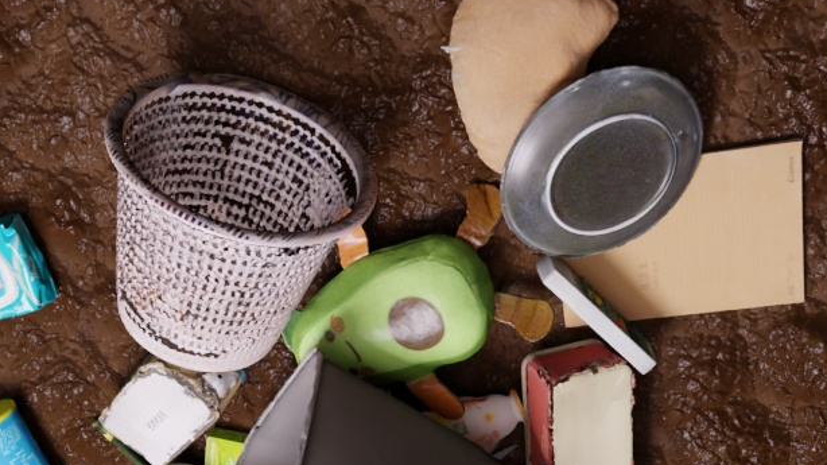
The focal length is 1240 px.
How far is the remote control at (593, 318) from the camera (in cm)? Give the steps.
Edge pixels: (538, 258), (653, 368)
Real size parallel to the image plane ≈ 14.1 cm
Size in the image = sqrt((653 - 538)^2 + (368 - 258)^2) = 159 px
Distance from the camera = focal length * real size / size in the image = 1240 * 14.1 / 159 = 110.0 cm
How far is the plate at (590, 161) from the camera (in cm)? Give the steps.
Edge pixels: (504, 165), (699, 164)
Real size parallel to the image plane ≈ 16.0 cm
Size in the image = sqrt((699 - 504)^2 + (165 - 164)^2) = 195 px
Distance from the camera = focal length * real size / size in the image = 1240 * 16.0 / 195 = 101.7 cm
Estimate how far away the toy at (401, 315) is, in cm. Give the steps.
Edge pixels: (284, 330), (491, 234)
Real size parallel to the image plane ≈ 20.7 cm
Size in the image = sqrt((491 - 284)^2 + (330 - 234)^2) = 228 px
Distance from the camera = focal length * real size / size in the image = 1240 * 20.7 / 228 = 112.6 cm
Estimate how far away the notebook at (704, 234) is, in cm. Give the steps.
Edge pixels: (570, 260), (803, 260)
Real size parallel to the image plane ≈ 20.5 cm
Size in the image = 803 - 570 = 233 px
Distance from the camera = focal length * real size / size in the image = 1240 * 20.5 / 233 = 109.1 cm
